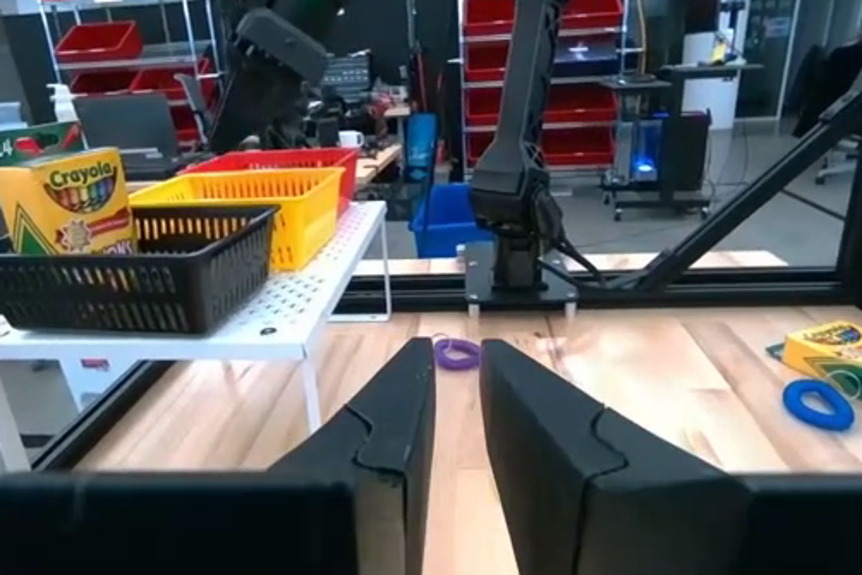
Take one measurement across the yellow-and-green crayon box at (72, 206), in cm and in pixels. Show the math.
Real size ~ 7.2 cm
Endpoints: (6, 218), (126, 198)
Size in the image = sqrt((126 - 6)**2 + (218 - 198)**2) = 122 px
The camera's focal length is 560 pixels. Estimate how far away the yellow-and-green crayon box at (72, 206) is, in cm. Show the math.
Distance from the camera = focal length * real size / size in the image = 560 * 7.2 / 122 = 33.0 cm
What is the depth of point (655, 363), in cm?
51.5
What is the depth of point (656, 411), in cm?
44.7
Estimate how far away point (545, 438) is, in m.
0.069
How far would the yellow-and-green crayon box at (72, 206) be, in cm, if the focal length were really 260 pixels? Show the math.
Distance from the camera = focal length * real size / size in the image = 260 * 7.2 / 122 = 15.3 cm
